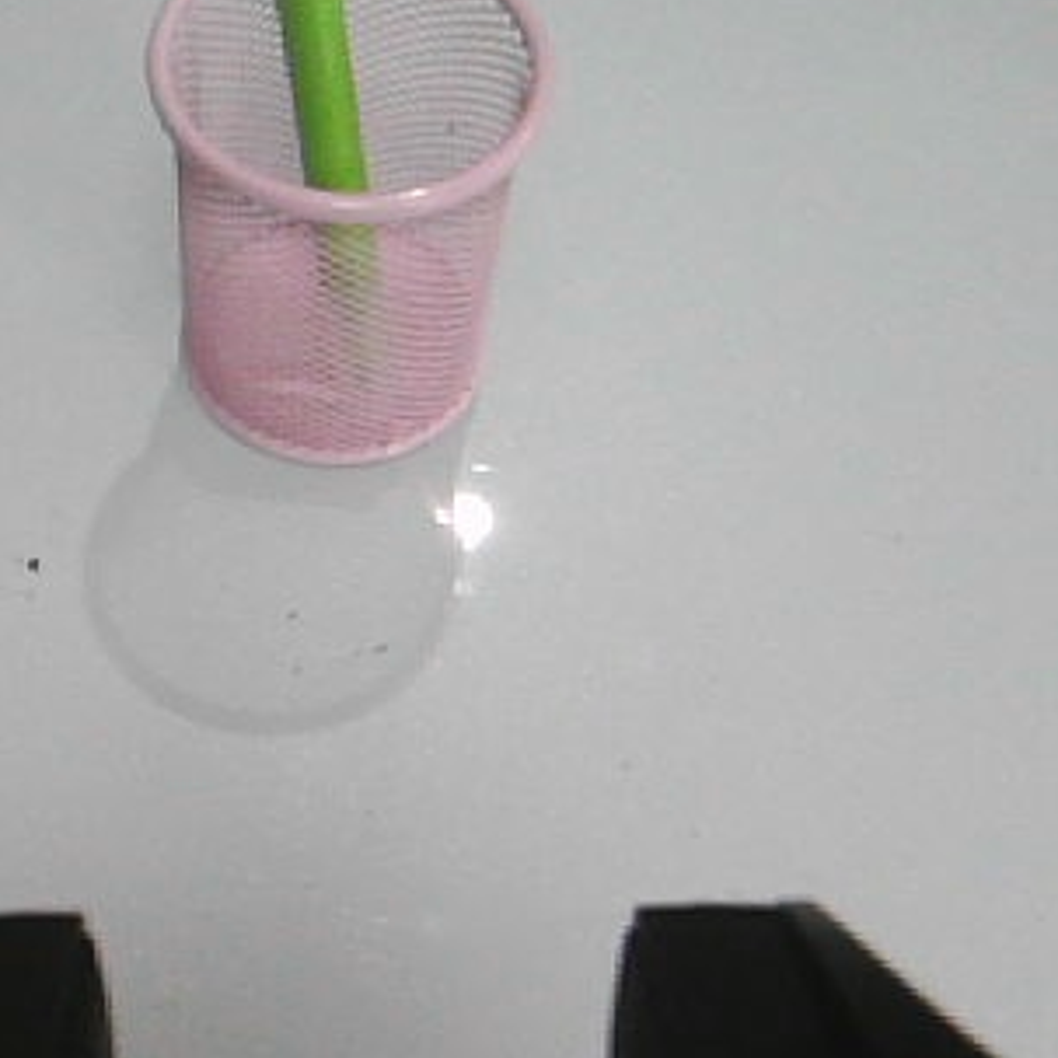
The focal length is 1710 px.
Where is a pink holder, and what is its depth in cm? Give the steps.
Position in the image: (336, 309)
Endpoints: (181, 214), (511, 177)
Span in the image = √((511 − 181)² + (214 − 177)²) = 332 px
Physical span ≈ 7.4 cm
Depth = focal length × physical span ÷ span in the image = 1710 × 7.4 ÷ 332 = 38.1 cm
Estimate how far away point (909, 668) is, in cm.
42.0
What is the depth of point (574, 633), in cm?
42.1
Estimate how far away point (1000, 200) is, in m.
0.50
